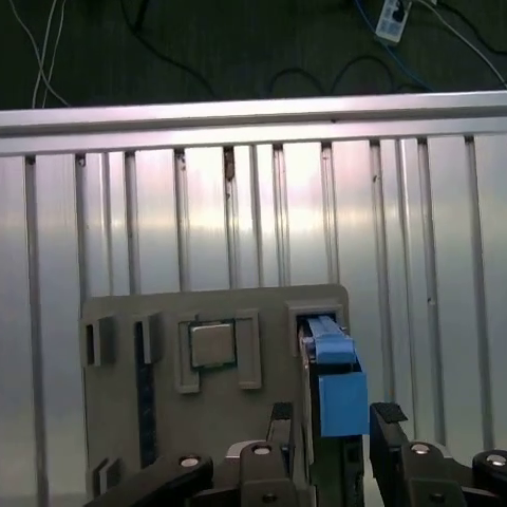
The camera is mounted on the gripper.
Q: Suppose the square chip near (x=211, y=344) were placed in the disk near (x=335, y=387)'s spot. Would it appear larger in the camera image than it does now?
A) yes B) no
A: A) yes
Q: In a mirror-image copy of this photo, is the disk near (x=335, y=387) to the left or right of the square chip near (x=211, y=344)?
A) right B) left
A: B) left
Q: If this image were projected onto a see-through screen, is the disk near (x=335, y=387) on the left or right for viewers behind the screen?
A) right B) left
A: B) left
